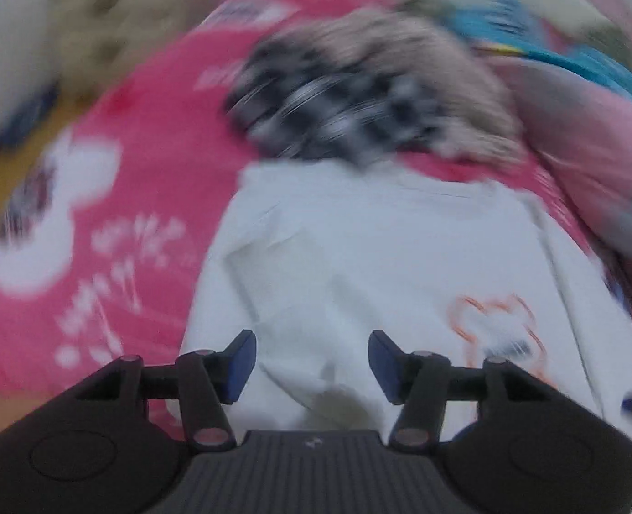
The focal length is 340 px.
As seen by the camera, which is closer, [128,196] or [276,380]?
[276,380]

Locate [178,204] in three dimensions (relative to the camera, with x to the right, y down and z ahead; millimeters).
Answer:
(-127, -49, 295)

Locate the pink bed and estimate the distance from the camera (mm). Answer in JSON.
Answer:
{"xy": [137, 183], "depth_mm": 296}

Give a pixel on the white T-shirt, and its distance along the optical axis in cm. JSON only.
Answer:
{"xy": [401, 265], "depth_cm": 30.9}

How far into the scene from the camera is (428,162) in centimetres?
40.2

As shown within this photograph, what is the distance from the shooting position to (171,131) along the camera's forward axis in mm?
341

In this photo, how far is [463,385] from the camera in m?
0.088

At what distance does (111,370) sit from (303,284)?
199 mm

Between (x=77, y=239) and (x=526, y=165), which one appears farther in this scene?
(x=526, y=165)

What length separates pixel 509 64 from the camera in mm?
489

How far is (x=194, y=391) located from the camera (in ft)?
0.254

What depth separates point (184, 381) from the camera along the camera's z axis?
0.082 metres

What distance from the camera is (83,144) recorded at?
1.008 ft

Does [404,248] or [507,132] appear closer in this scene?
[404,248]

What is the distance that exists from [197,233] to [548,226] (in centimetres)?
44.4

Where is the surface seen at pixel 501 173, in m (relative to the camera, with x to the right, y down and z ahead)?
(0.273, -0.123, 0.437)

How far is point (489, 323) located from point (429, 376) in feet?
0.836

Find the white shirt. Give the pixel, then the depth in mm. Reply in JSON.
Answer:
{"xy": [378, 256], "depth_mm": 308}

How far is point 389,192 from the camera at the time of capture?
0.354 m

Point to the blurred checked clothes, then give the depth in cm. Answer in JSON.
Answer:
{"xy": [333, 110], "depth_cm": 32.9}

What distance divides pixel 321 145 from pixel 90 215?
0.236m
